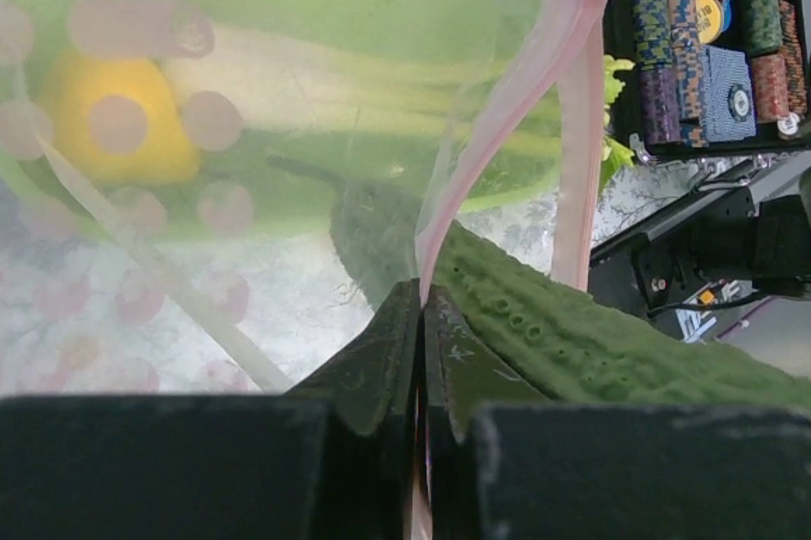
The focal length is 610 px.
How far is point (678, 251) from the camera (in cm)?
59.4
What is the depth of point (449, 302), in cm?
12.8
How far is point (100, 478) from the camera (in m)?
0.03
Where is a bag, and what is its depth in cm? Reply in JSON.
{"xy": [86, 250], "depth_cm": 34.6}
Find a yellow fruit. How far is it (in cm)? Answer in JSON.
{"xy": [105, 98], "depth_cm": 32.8}
